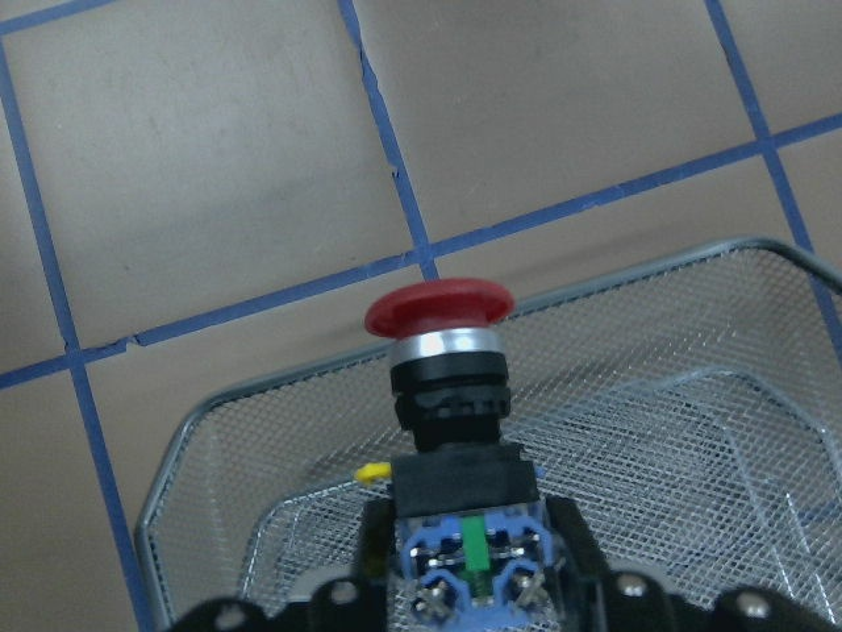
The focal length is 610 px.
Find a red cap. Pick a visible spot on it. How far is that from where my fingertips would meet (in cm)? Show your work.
Where the fingertips would meet: at (468, 536), depth ~ 16.0 cm
Red cap: at (449, 303), depth ~ 16.0 cm
Ahead = object depth - fingertip depth = 16.0 - 16.0 = 0.0 cm
Right of the fingertips ~ -0.5 cm
Down from the fingertips ~ -6.1 cm
Total distance = sqrt(ahead**2 + right**2 + down**2) = sqrt(0.0**2 + (-0.5)**2 + (-6.1)**2) = 6.1 cm
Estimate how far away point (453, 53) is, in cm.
41.5
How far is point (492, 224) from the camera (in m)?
0.404
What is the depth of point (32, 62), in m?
0.418
